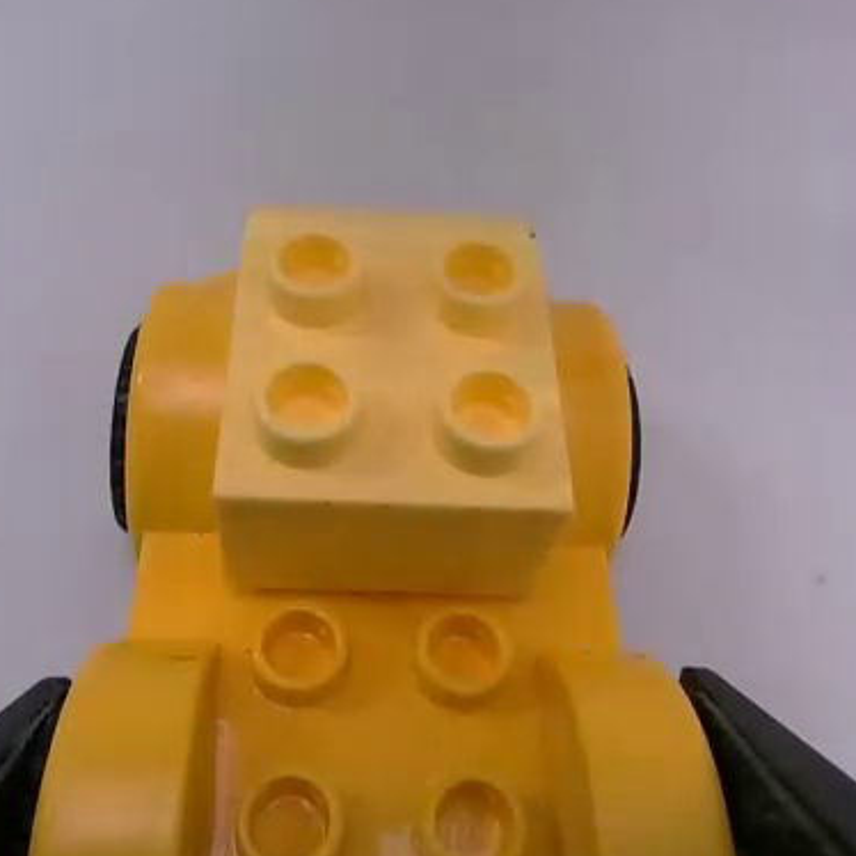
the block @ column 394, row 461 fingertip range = 1.2 inches
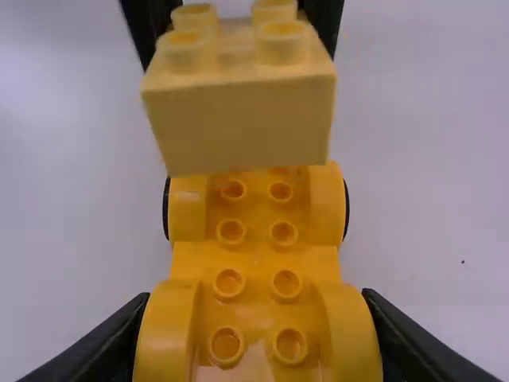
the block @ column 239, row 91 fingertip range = 2.6 inches
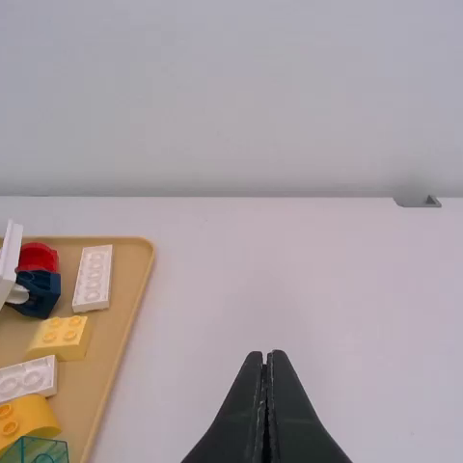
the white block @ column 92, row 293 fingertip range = 12.7 inches
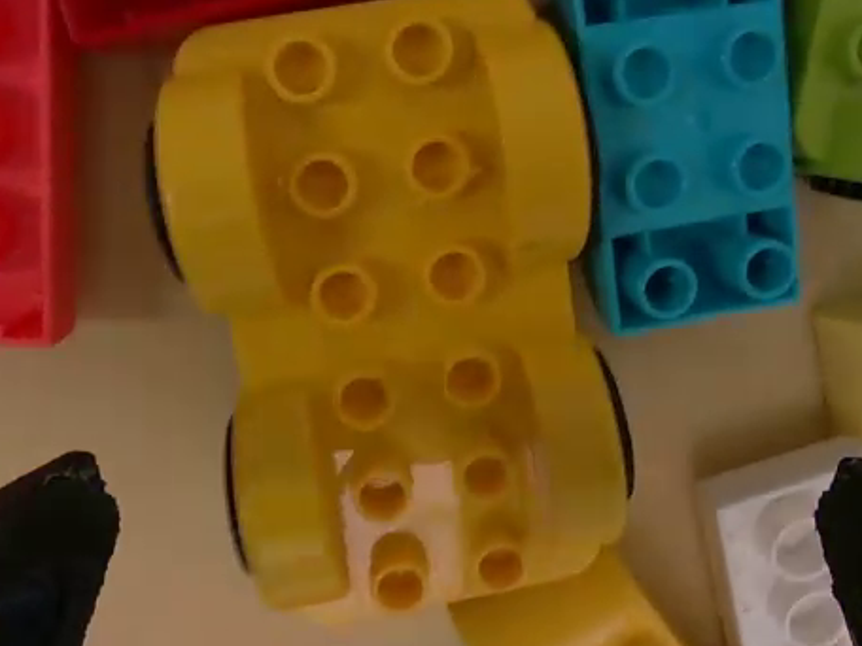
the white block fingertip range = 3.4 inches
